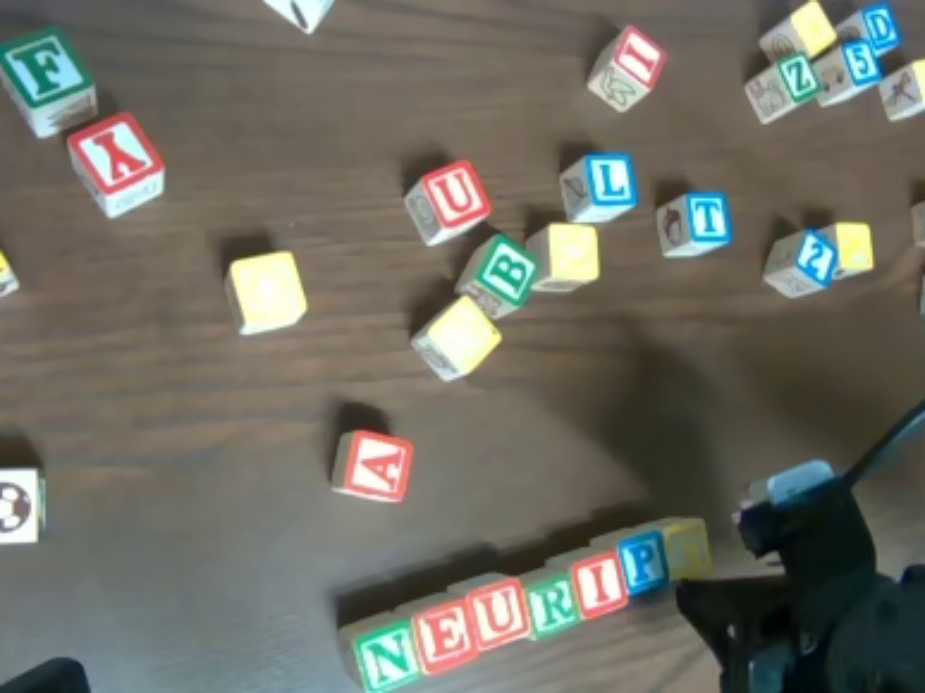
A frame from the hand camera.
Which of the blue-faced cube at x=598, y=189 or the yellow cube at x=264, y=290 would come nearer the other if slid leftward in the camera's view? the blue-faced cube
In a horizontally mirrored copy of this shot, the blue-faced cube at x=598, y=189 sits on which side of the yellow cube at x=264, y=290, left or right? left
